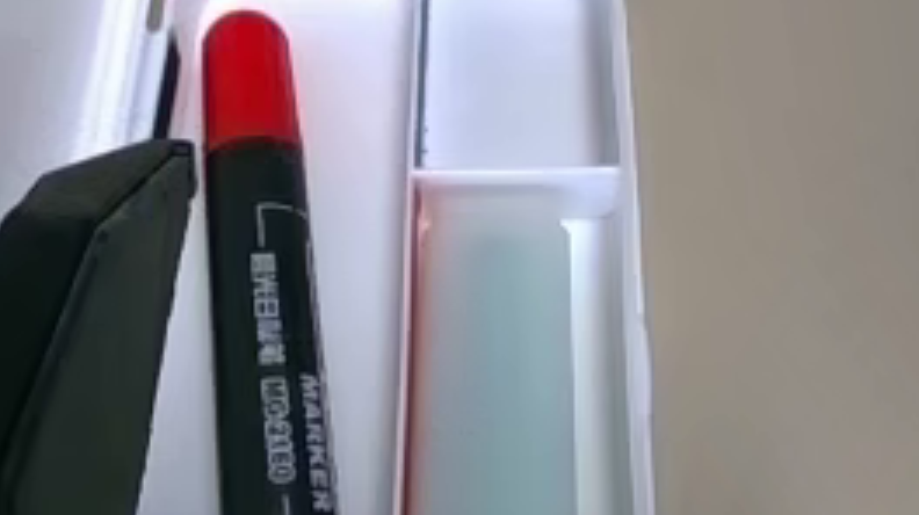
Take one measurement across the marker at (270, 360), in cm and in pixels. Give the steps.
Actual size ~ 1.7 cm
Endpoints: (215, 365), (323, 357)
Apparent size = sqrt((323 - 215)**2 + (365 - 357)**2) = 108 px
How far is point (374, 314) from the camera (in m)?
0.233
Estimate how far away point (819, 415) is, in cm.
22.2
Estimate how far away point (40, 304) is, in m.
0.094
